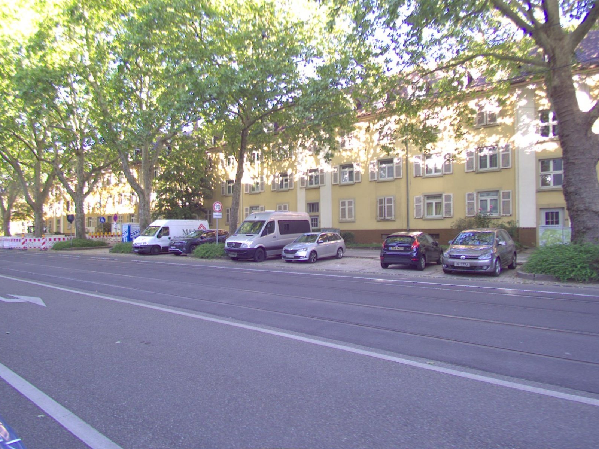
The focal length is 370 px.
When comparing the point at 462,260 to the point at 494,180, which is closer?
the point at 462,260

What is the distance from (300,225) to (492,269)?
36.6 feet

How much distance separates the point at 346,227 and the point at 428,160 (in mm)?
8048

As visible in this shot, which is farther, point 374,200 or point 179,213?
point 179,213

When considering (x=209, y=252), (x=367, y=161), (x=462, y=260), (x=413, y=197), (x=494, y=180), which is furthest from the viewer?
(x=367, y=161)

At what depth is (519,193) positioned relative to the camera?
23.9 m

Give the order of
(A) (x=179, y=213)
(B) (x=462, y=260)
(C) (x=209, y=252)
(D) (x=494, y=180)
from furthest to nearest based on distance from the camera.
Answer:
(A) (x=179, y=213) > (D) (x=494, y=180) > (C) (x=209, y=252) > (B) (x=462, y=260)

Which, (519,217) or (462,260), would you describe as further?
(519,217)

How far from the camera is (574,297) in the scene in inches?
318

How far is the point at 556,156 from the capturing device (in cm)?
2282

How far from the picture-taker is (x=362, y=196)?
1185 inches

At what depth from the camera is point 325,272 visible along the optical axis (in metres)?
14.2

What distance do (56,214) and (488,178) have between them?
66.4 metres

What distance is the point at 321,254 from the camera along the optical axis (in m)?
18.5

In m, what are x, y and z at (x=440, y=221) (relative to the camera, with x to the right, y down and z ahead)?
(9.80, -0.18, 26.69)

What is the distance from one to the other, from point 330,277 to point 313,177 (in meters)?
21.8

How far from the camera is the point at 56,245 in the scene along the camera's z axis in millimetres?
33228

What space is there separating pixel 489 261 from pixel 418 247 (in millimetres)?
2696

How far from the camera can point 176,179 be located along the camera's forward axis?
121 ft

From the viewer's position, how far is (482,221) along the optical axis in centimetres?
2468

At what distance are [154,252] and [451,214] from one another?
20225 millimetres

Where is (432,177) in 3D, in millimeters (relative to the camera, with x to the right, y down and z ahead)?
(9368, -3229, 27054)

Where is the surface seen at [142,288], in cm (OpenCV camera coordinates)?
(-406, 160, 943)
